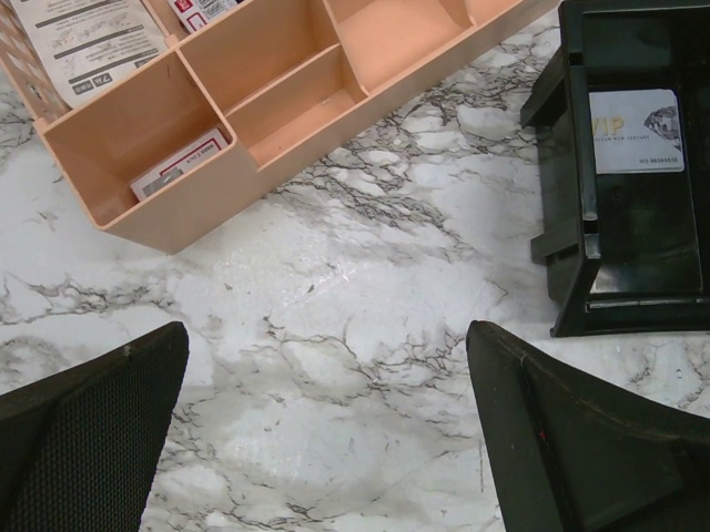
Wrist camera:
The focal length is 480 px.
Is the spot at pixel column 36, row 507 or is the spot at pixel column 558, row 142 the farther one from the camera?
the spot at pixel column 558, row 142
Using depth, how far is the spot at pixel column 36, row 507 from the pale VIP card @ column 637, row 130?
0.367 metres
Which has more distance from the camera: the spot at pixel column 170, row 356 or the spot at pixel column 393, row 453?
the spot at pixel column 393, row 453
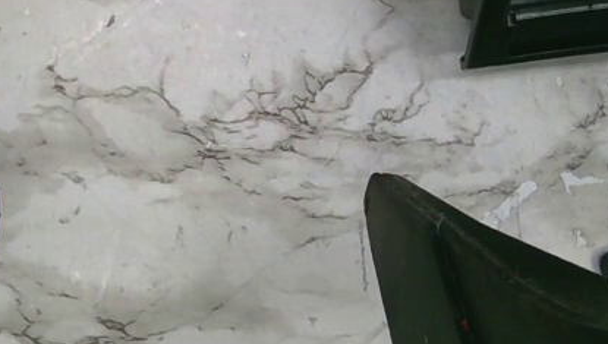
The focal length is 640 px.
Using depth, how far is the spot at pixel column 604, row 114 from the spot at pixel column 239, row 12?
0.167 metres
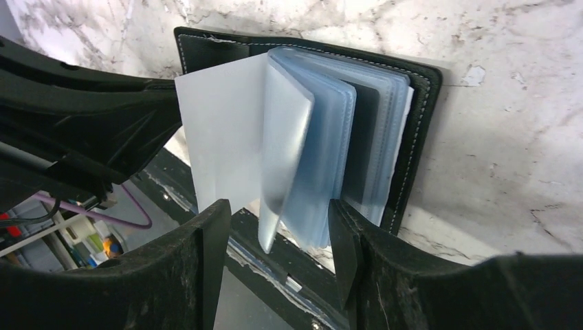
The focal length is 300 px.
Using depth, how far is the dark credit card @ column 368, row 137 from the spot at pixel column 79, row 195?
0.177 metres
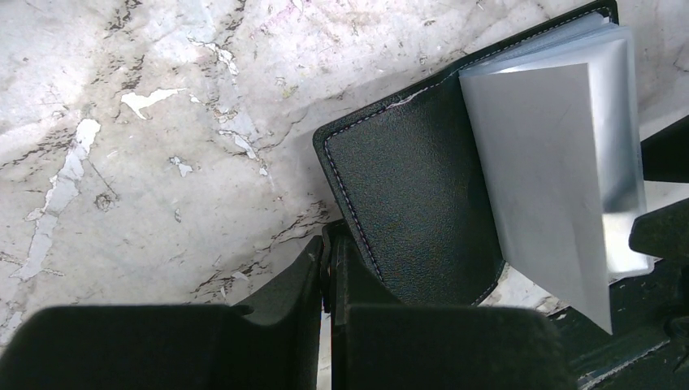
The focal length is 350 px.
Using depth, how far is the grey sleeve page @ column 544, row 162 from the spot at pixel column 576, row 253?
0.037 metres
